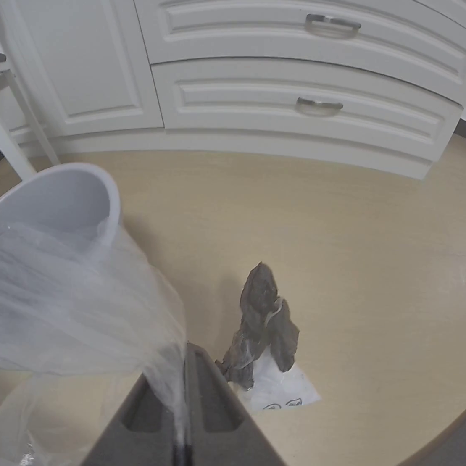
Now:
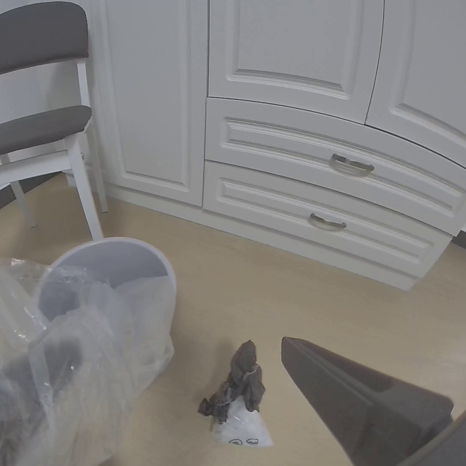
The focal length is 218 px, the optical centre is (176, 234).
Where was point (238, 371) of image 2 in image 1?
[254, 313]
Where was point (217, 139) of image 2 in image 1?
[159, 34]
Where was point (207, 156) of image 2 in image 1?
[152, 59]
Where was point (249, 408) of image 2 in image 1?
[282, 364]
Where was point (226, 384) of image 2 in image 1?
[240, 336]
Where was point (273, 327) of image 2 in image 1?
[283, 246]
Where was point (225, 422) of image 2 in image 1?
[253, 388]
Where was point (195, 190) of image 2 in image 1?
[150, 108]
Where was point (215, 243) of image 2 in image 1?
[190, 164]
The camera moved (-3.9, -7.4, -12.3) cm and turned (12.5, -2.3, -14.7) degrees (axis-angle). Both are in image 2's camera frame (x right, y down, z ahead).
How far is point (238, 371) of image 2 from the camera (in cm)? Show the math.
In image 1: (254, 313)
Lens distortion: too large to triangulate
Estimated depth ~ 30.4 cm
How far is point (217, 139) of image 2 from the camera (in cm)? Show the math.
In image 1: (159, 34)
Lens distortion: too large to triangulate
Estimated depth ~ 58.1 cm
